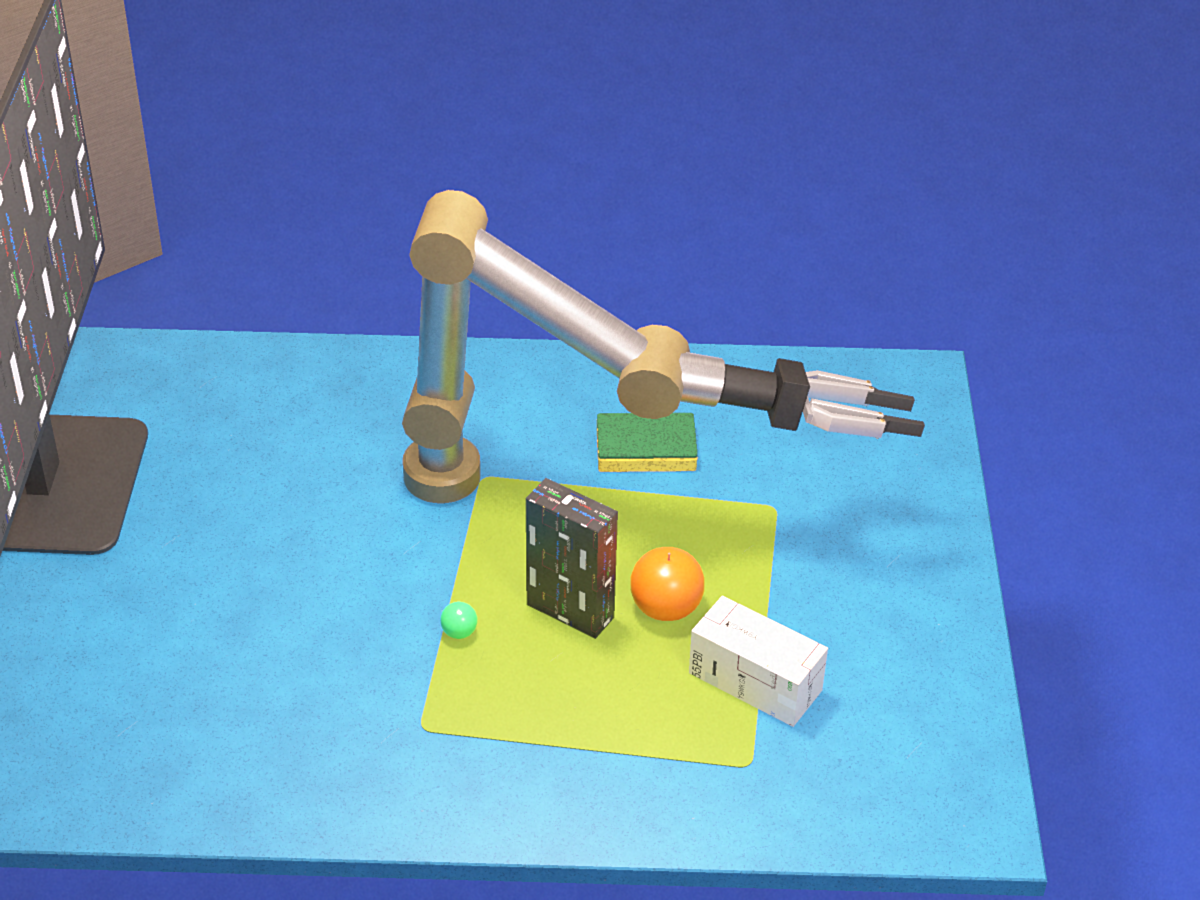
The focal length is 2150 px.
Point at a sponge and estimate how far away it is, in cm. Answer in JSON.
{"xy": [646, 443], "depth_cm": 250.1}
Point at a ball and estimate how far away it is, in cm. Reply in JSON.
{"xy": [458, 620], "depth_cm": 228.2}
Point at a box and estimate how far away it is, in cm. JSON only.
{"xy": [571, 557], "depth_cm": 225.0}
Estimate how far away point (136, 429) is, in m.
2.529
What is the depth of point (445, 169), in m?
4.023
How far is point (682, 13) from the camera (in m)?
4.435
